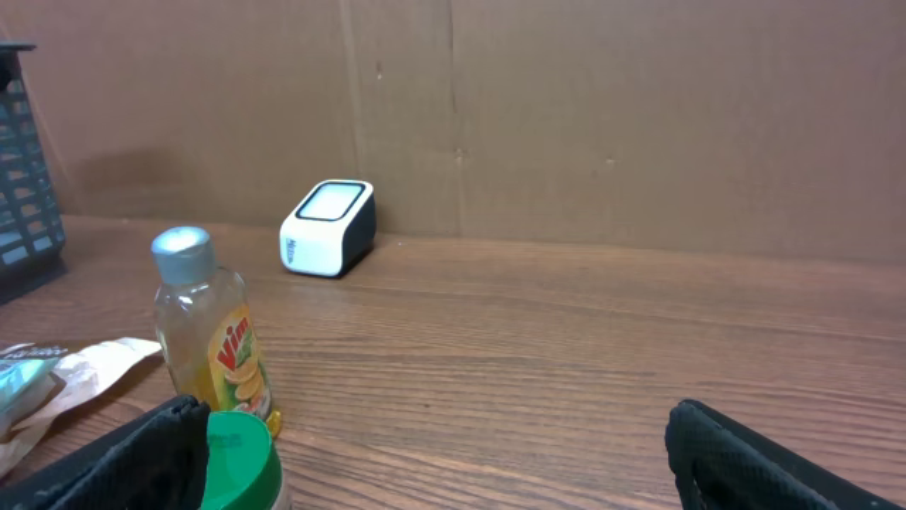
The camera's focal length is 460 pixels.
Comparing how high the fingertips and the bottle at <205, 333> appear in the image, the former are lower.
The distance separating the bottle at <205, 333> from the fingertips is 23.1 cm.
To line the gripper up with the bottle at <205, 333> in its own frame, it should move 14.7 cm left and 8.6 cm down.
